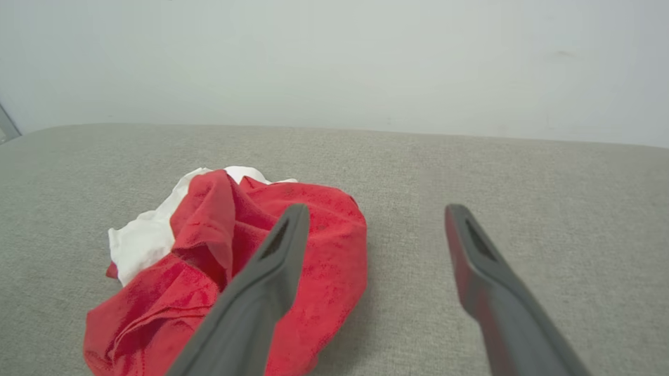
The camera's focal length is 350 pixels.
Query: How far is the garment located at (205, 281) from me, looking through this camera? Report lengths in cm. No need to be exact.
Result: 21 centimetres
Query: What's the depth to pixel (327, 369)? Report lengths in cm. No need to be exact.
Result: 21 centimetres
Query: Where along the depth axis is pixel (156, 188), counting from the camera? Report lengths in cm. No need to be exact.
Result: 39 centimetres
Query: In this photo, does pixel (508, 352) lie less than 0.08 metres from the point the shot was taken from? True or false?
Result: true
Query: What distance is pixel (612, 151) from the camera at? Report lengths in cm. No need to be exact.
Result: 38 centimetres
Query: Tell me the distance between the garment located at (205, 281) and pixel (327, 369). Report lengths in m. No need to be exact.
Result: 0.09 metres
